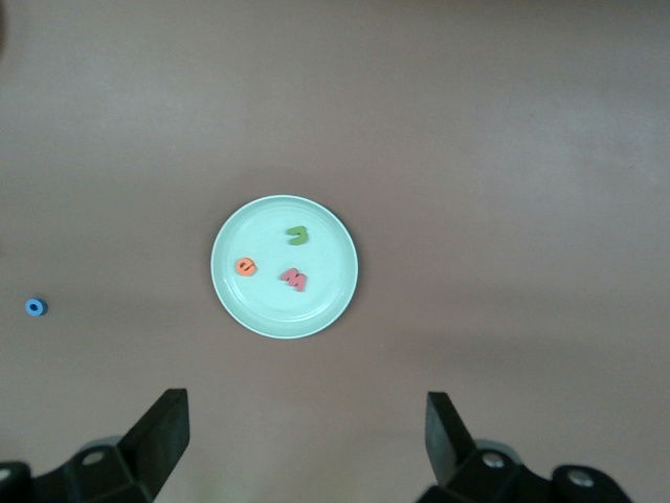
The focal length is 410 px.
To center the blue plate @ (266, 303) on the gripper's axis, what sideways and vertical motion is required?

left: 8.7 centimeters; down: 5.9 centimeters

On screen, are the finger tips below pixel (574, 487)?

no

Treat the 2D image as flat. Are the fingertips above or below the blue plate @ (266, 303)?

below

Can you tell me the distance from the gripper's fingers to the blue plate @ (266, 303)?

about 42.4 centimeters

